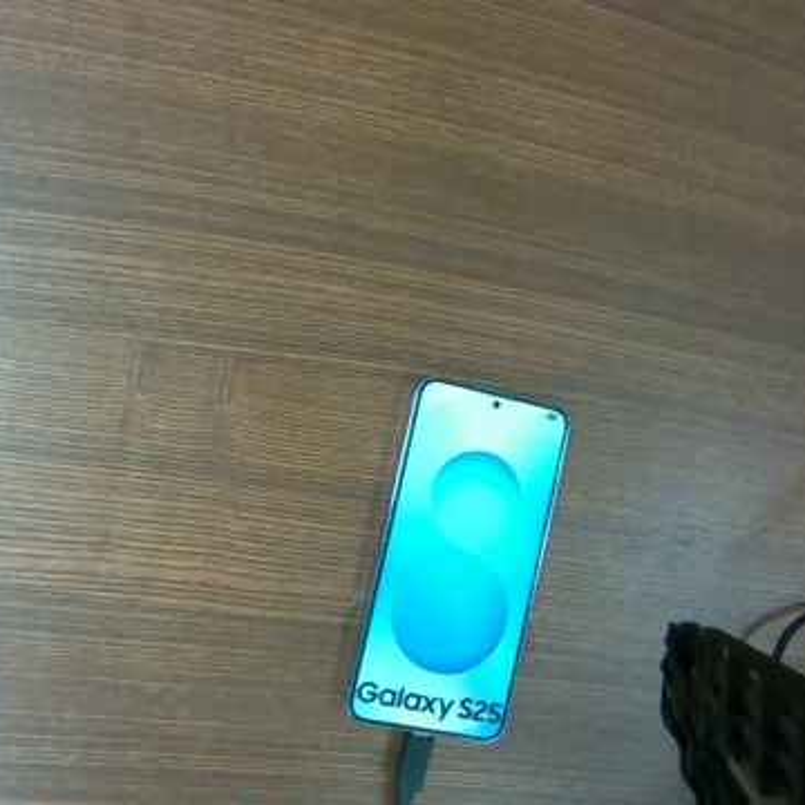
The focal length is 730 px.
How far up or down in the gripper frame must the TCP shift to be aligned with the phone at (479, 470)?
Move the gripper 3.5 inches down.

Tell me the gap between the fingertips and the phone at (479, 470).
Around 8.8 inches to the phone at (479, 470).

